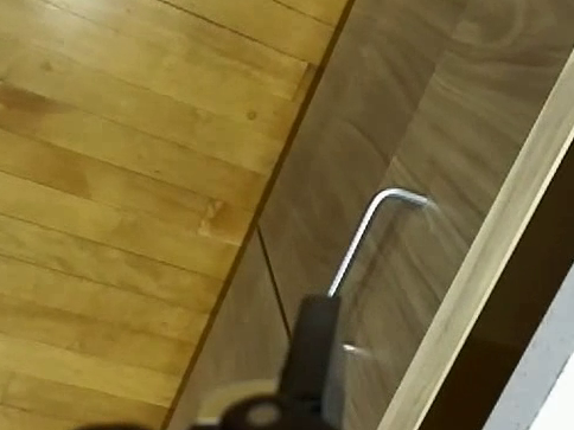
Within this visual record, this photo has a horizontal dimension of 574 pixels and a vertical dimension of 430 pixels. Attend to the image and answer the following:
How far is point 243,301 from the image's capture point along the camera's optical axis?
1001 mm

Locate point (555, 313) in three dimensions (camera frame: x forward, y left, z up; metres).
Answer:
(0.411, -0.131, -0.048)

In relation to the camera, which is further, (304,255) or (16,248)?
(16,248)

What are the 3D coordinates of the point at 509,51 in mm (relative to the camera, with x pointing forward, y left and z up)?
(456, -119, 88)

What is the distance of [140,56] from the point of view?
1.175m

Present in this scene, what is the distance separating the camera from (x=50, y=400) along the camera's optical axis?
4.448 ft

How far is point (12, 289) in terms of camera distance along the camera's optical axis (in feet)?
4.177

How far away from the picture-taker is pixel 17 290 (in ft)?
4.182

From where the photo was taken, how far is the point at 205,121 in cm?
122.0

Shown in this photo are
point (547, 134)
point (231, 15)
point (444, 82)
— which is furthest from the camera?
point (231, 15)

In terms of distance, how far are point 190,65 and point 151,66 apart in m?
0.050

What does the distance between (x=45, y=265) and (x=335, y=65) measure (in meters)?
0.535

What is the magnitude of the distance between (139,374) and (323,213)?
631 mm

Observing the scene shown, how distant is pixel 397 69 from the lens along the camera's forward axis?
2.559 ft

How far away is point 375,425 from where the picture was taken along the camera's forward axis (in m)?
0.469

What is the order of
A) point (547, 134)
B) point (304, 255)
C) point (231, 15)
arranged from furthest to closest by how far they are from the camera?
point (231, 15) > point (304, 255) > point (547, 134)

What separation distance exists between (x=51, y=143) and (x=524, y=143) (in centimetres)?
89.6

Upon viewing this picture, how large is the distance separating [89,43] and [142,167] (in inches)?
7.01

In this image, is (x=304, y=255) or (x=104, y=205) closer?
(x=304, y=255)

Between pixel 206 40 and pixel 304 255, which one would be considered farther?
pixel 206 40

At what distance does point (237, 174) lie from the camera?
1257mm

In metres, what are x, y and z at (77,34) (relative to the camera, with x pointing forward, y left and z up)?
(1.155, 0.259, 0.227)

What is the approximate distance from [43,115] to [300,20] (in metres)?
0.356
